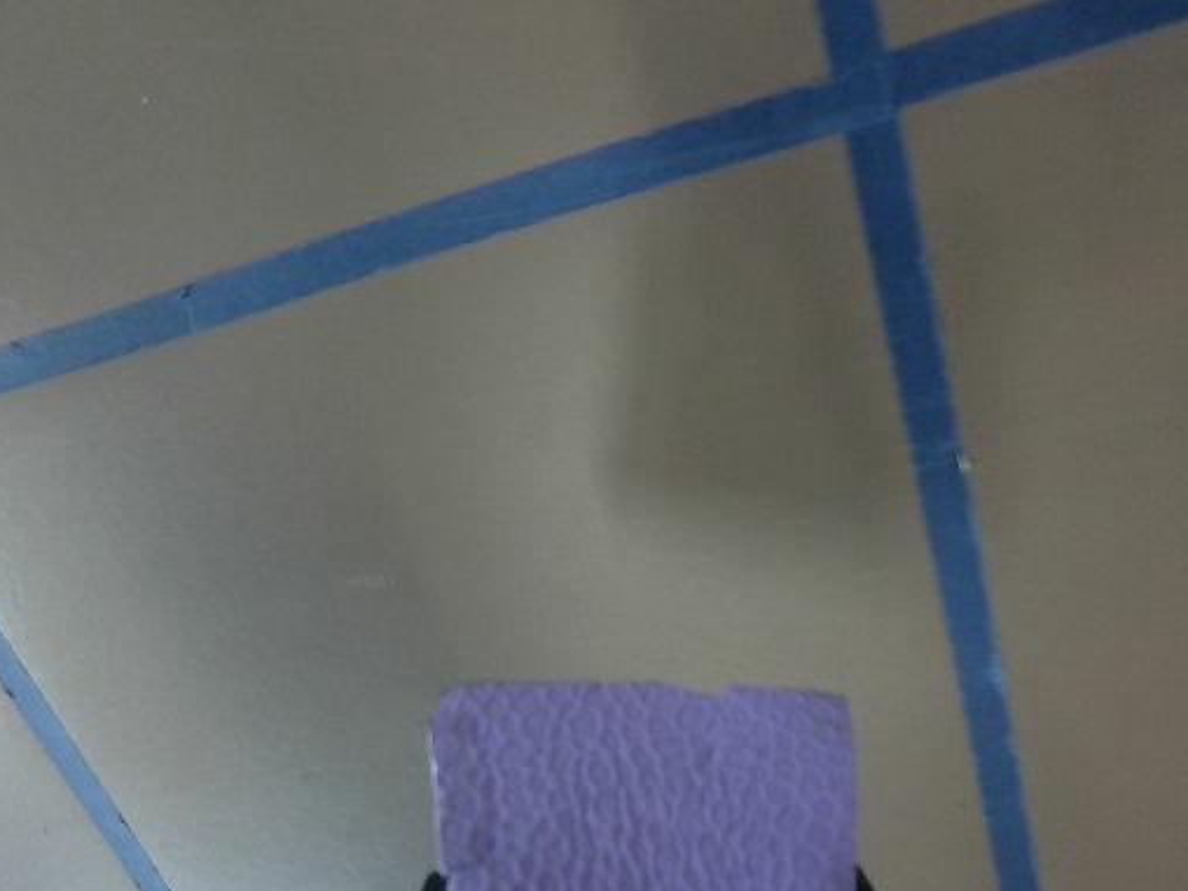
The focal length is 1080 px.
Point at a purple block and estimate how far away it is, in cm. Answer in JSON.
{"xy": [648, 838], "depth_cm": 15.1}
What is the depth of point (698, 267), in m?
0.208
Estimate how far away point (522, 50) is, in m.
0.193
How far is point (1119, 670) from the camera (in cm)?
23.7
